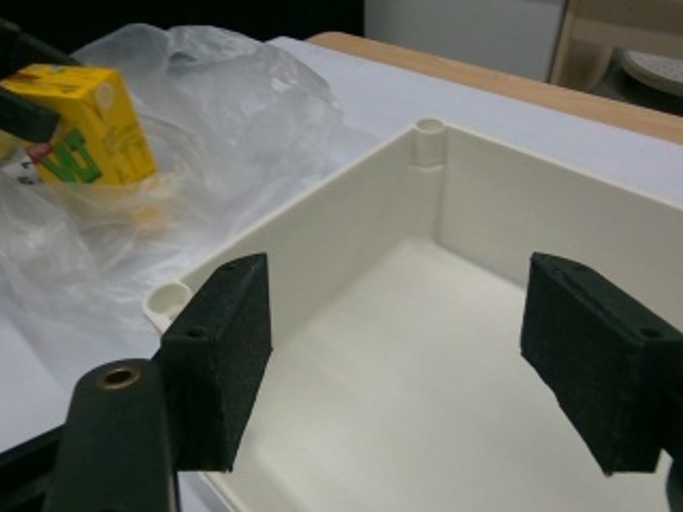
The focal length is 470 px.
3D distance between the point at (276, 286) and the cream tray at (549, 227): 14.7 cm.
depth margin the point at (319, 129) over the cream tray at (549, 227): 13.0 cm.
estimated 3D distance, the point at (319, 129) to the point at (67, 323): 22.3 cm.
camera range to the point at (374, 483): 19.9 cm.
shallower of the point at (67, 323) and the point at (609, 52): The point at (67, 323).
